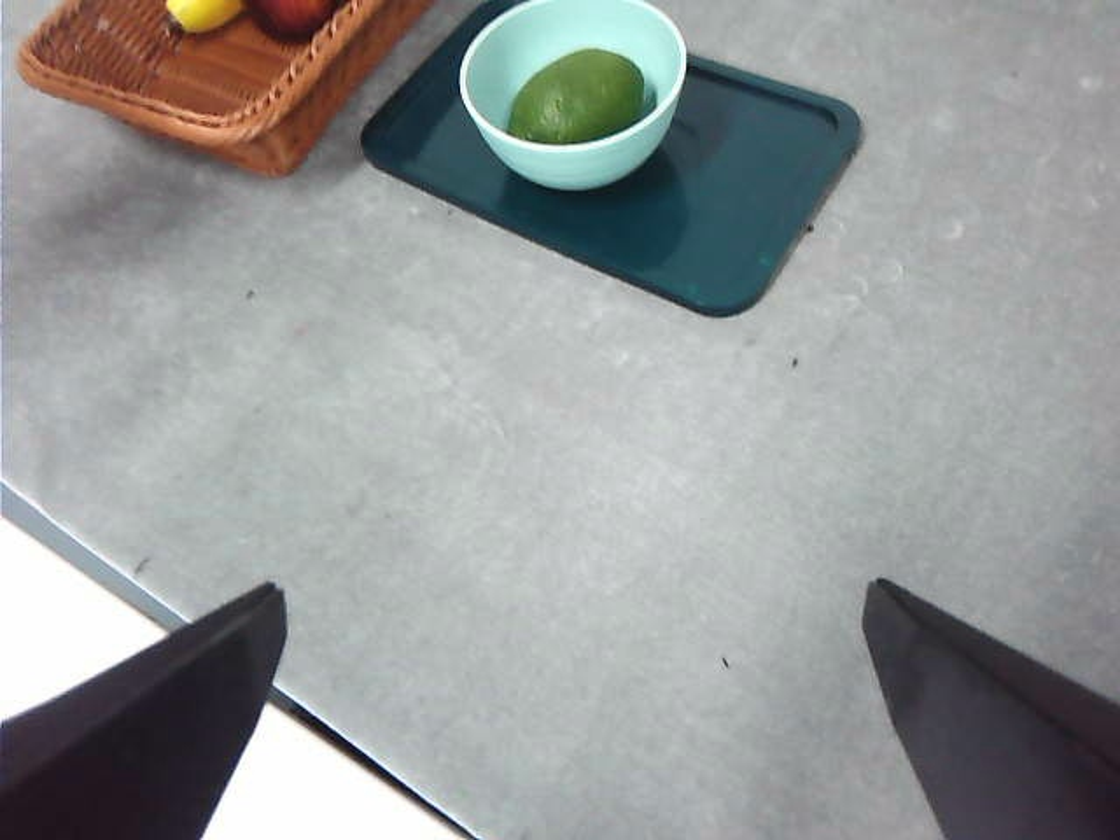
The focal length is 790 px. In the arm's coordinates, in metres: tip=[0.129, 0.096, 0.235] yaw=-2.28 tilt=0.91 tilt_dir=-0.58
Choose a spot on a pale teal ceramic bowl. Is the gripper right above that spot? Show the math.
Pale teal ceramic bowl: pixel (534, 34)
Spot straight below the gripper: (661, 774)
Error right in the picture ≈ -0.051 m
Error up in the picture ≈ 0.378 m
Picture right, in the arm's axes = (cos(yaw), sin(yaw)) = (cos(-2.28), sin(-2.28)) = (-0.651, -0.759)
Picture up, in the arm's axes = (-sin(yaw), cos(yaw)) = (0.759, -0.651)
Move = error right × picture right + error up × picture up = -0.051 × (-0.651, -0.759) + 0.378 × (0.759, -0.651) = (0.320, -0.207) m
New position = tip + move = (0.129, 0.096) + (0.320, -0.207) = (0.449, -0.111) m
Length of the move = √(0.320² + (-0.207)²) = 0.381 m
Lined up (within 0.02 m)? 0.381 ≥ 0.02, so no
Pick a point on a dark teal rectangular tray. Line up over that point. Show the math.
Dark teal rectangular tray: pixel (706, 223)
Spot straight below the gripper: (661, 774)
Error right in the picture ≈ 0.038 m
Error up in the picture ≈ 0.275 m
Picture right, in the arm's axes = (cos(yaw), sin(yaw)) = (cos(-2.28), sin(-2.28)) = (-0.651, -0.759)
Picture up, in the arm's axes = (-sin(yaw), cos(yaw)) = (0.759, -0.651)
Move = error right × picture right + error up × picture up = 0.038 × (-0.651, -0.759) + 0.275 × (0.759, -0.651) = (0.184, -0.208) m
New position = tip + move = (0.129, 0.096) + (0.184, -0.208) = (0.313, -0.112) m
Length of the move = √(0.184² + (-0.208)²) = 0.278 m
Already lined up (within 0.02 m)? 0.278 ≥ 0.02, so no
